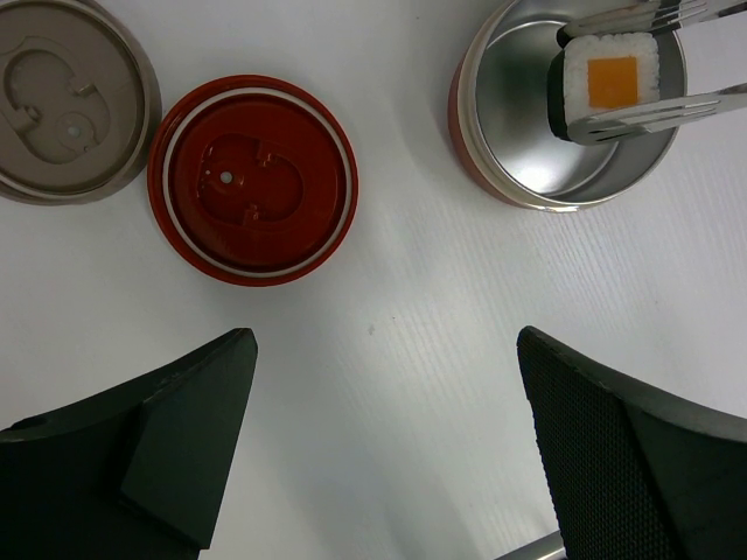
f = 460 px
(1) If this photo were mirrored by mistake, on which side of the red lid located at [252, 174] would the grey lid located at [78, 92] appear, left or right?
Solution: right
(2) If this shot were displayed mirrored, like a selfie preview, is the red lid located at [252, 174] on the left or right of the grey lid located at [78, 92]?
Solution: left
